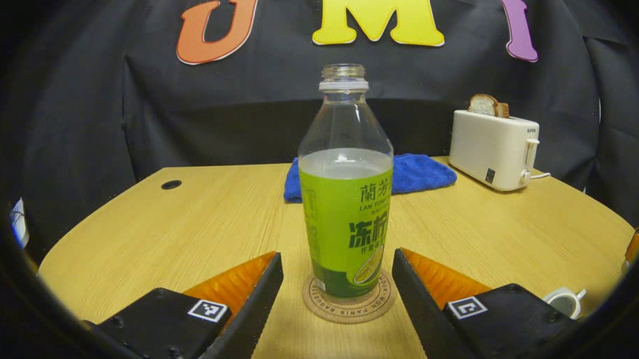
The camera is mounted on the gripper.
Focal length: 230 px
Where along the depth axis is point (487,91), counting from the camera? around 44.7 cm
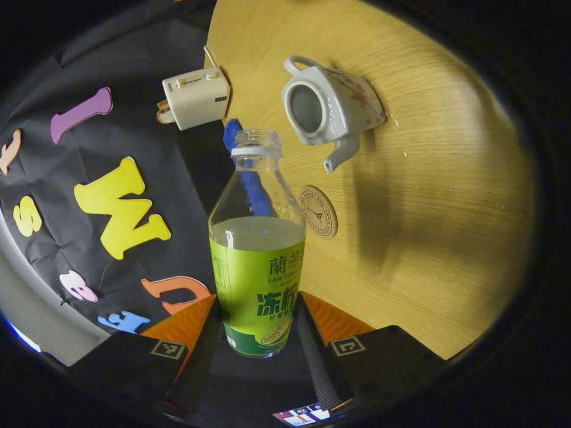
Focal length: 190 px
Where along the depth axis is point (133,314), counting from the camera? around 53.1 cm
